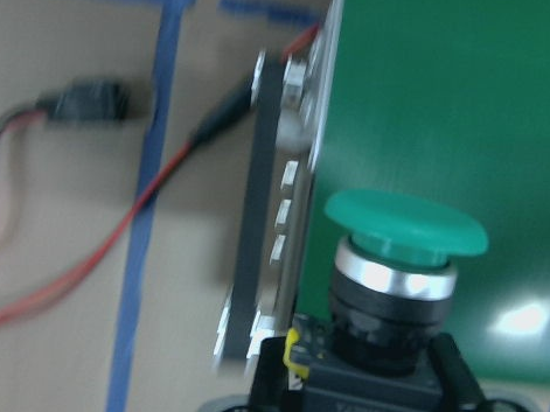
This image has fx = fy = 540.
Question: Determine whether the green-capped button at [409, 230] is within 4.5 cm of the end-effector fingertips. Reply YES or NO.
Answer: NO

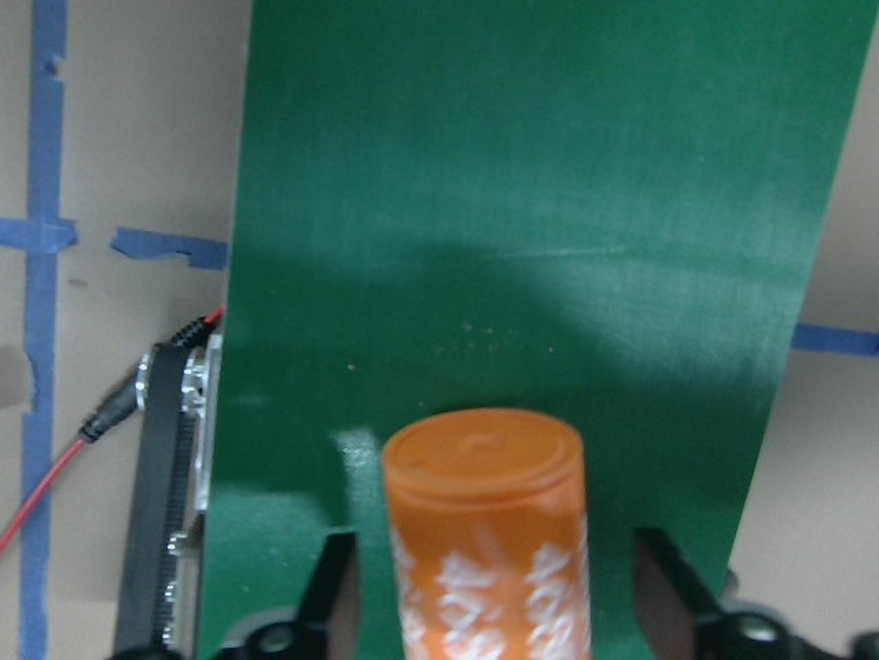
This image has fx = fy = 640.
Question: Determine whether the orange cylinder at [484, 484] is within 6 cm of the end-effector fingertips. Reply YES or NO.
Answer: YES

